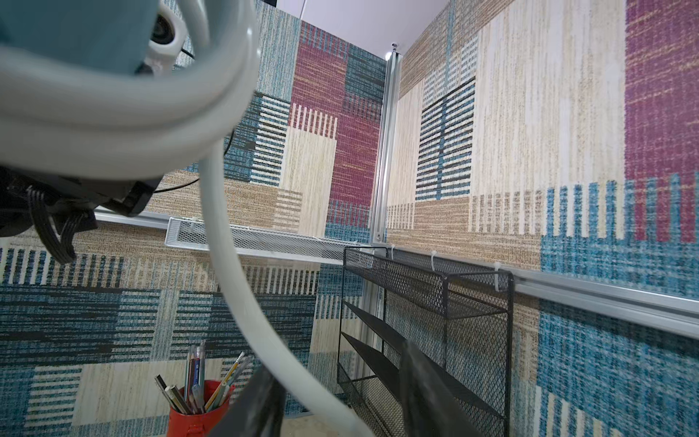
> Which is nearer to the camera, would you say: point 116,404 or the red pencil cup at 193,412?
red pencil cup at 193,412
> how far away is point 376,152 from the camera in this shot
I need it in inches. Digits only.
29.6
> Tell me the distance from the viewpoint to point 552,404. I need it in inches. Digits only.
12.4
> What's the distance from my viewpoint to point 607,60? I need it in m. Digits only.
0.293
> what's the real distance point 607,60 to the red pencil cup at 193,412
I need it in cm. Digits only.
73.6
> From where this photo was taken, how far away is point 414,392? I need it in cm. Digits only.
7.9
